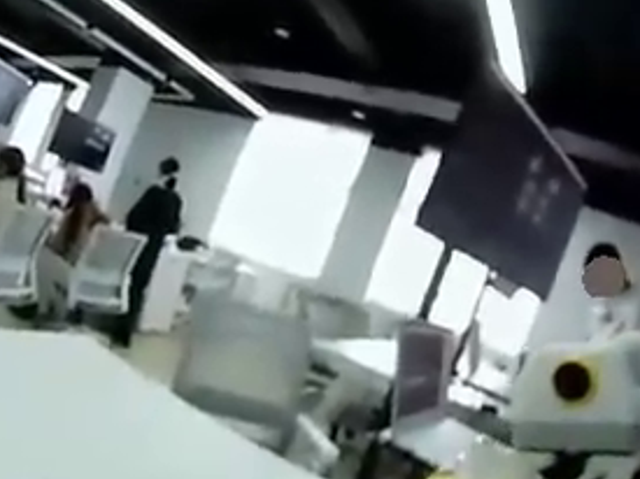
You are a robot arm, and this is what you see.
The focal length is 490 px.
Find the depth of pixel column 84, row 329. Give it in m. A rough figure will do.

approximately 3.07 m

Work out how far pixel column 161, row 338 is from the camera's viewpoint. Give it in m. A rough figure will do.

approximately 4.00 m

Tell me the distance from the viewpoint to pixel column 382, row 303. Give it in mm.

approximately 4713 mm

